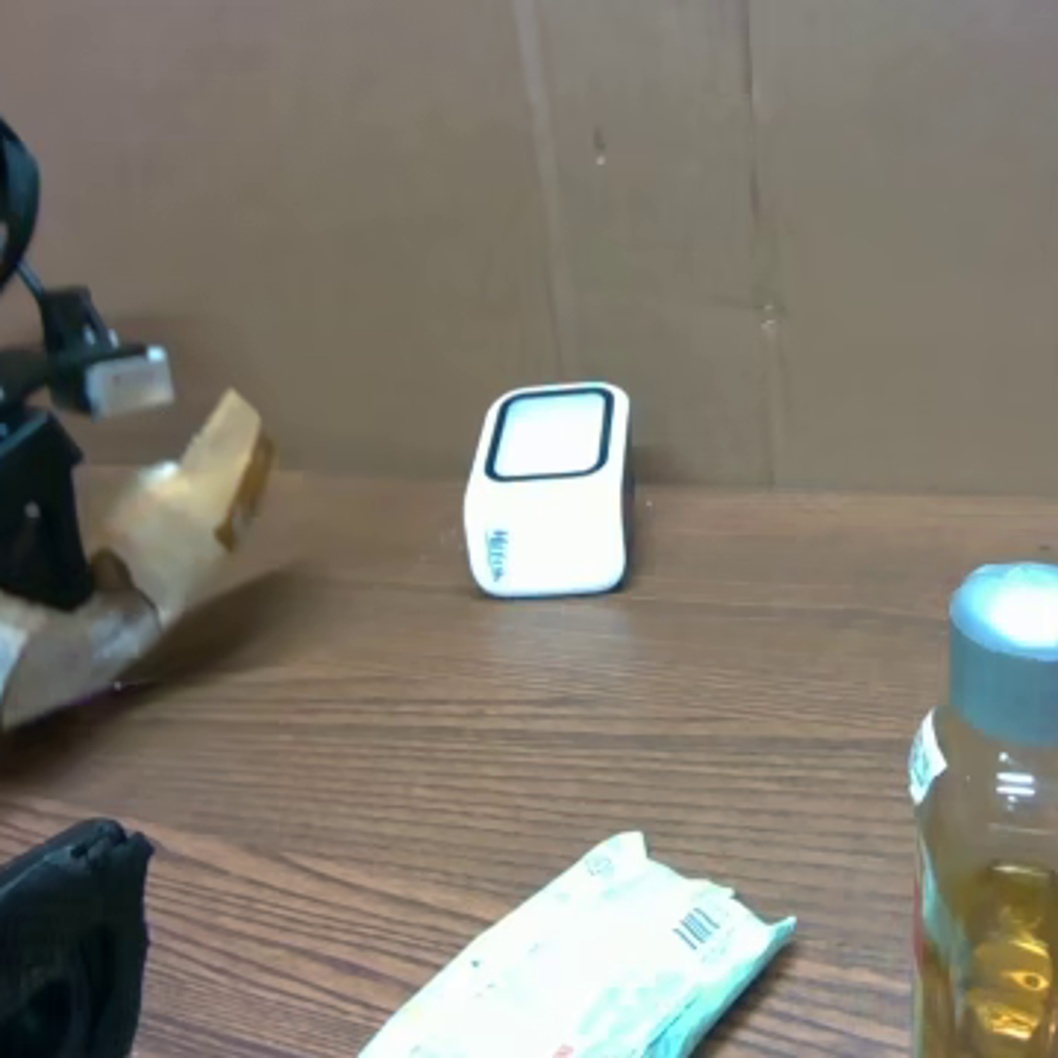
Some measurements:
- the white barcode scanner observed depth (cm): 53
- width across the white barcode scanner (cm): 9
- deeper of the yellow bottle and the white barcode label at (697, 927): white barcode label
